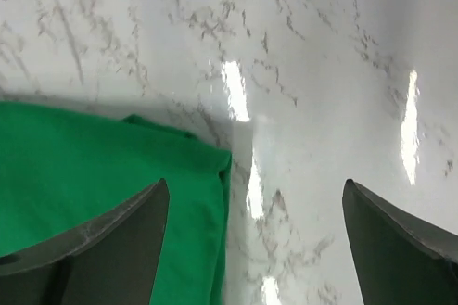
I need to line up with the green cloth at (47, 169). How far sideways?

Left: 13.1 centimetres

